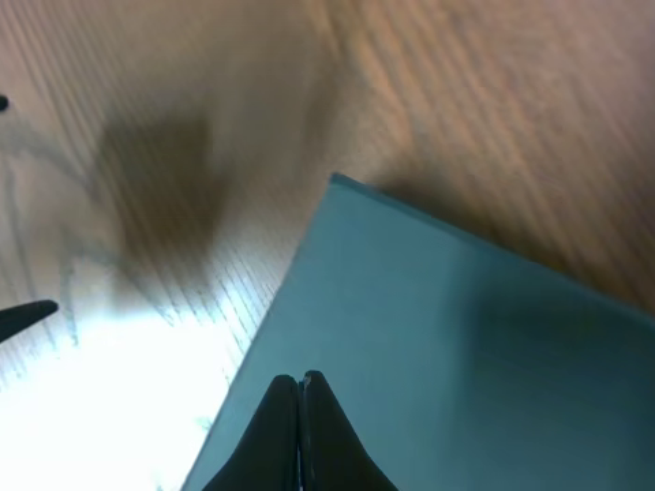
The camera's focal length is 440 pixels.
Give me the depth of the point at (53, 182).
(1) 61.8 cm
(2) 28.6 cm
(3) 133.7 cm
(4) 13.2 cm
(2) 28.6 cm
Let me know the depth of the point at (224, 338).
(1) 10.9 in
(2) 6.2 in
(1) 10.9 in
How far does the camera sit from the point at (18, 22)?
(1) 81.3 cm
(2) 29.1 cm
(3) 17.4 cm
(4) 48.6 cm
(2) 29.1 cm
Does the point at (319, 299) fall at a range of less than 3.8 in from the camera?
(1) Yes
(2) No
(2) No
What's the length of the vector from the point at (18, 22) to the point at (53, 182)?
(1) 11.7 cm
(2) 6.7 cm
(1) 11.7 cm
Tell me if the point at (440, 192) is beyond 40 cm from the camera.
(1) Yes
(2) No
(2) No
